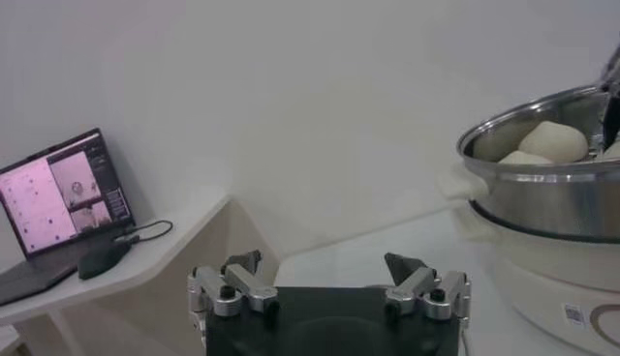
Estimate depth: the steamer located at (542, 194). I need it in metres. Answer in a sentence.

The steamer located at (542, 194) lies at roughly 0.287 m from the camera.

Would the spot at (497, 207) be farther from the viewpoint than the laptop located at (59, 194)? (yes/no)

no

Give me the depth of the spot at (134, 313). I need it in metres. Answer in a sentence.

Seen from the camera, the spot at (134, 313) lies at a depth of 0.905 m.

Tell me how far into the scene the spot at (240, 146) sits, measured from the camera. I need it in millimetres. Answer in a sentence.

From the lens, the spot at (240, 146) is about 757 mm away.

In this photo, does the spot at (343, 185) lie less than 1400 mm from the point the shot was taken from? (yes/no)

yes

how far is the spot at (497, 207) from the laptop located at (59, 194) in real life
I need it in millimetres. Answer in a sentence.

The distance separating the laptop located at (59, 194) and the spot at (497, 207) is roughly 962 mm.

